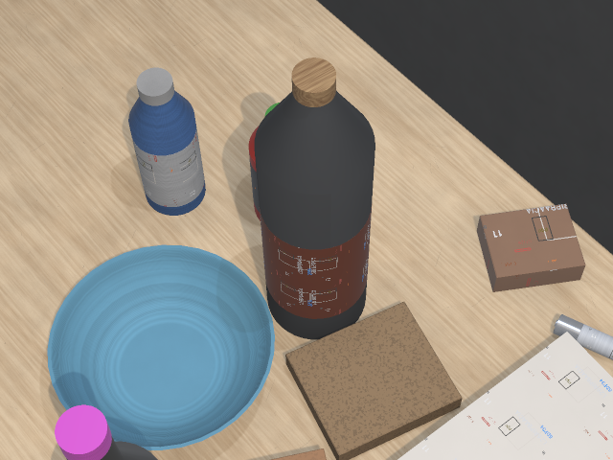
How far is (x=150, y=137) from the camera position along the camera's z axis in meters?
1.014

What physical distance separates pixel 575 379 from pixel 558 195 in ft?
1.935

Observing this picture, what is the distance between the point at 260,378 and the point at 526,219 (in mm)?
283

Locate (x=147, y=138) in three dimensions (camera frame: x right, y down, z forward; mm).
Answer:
(-135, -78, 1016)

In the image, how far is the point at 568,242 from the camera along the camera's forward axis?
1061 mm

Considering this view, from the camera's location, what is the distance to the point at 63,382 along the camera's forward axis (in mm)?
986

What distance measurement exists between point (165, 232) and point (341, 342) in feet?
0.668

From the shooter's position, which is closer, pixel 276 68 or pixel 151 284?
pixel 151 284

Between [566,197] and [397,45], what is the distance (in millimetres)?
319

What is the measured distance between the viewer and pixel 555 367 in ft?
3.274

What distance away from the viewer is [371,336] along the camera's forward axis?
1.022 metres

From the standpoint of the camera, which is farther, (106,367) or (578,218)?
(578,218)

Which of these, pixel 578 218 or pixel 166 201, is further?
pixel 578 218

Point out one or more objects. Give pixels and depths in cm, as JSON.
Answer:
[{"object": "battery", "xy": [585, 335], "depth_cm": 102.5}]

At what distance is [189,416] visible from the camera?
1.003m

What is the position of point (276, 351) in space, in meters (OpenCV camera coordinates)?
(-0.026, 0.105, 1.040)

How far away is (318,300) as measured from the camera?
0.983 m

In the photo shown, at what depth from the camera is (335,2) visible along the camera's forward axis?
1.717 meters
